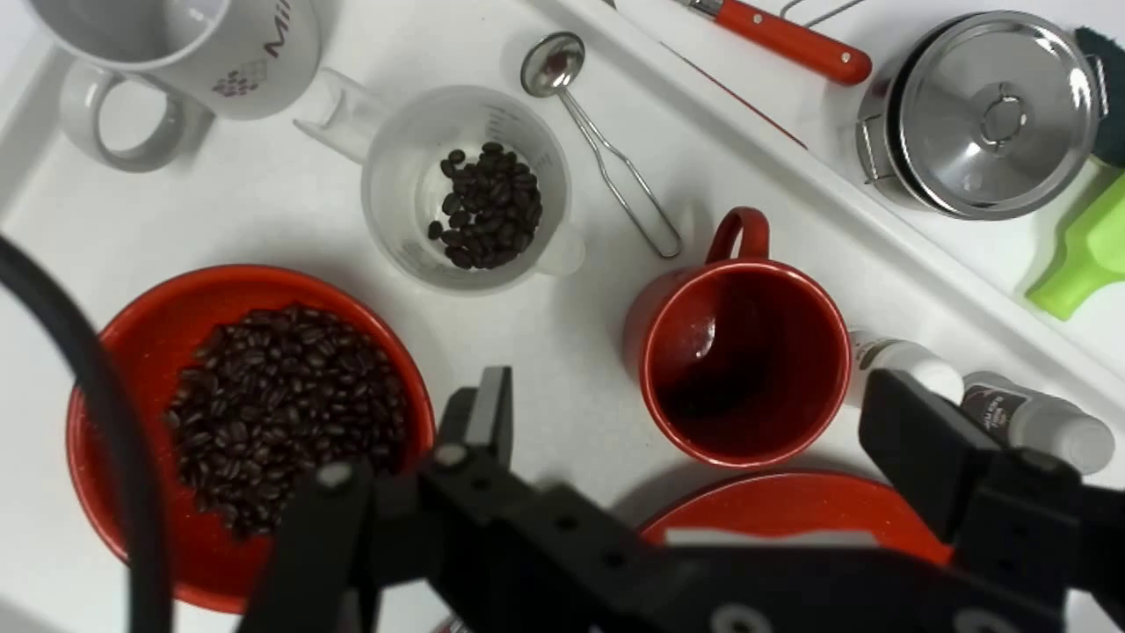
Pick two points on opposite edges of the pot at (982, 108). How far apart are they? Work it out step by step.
True size ≈ 10.4 cm
Edges: (879, 74), (1085, 158)
Apparent size = √((1085 - 879)² + (158 - 74)²) = 222 px
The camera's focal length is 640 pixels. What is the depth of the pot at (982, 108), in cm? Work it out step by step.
Depth = focal length · true size / apparent size = 640 · 10.4 / 222 = 30.0 cm
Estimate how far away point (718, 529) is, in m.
0.36
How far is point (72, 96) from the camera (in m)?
0.25
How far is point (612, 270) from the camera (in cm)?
34.7
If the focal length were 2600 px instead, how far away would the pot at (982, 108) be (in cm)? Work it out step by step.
Depth = focal length · true size / apparent size = 2600 · 10.4 / 222 = 121.8 cm
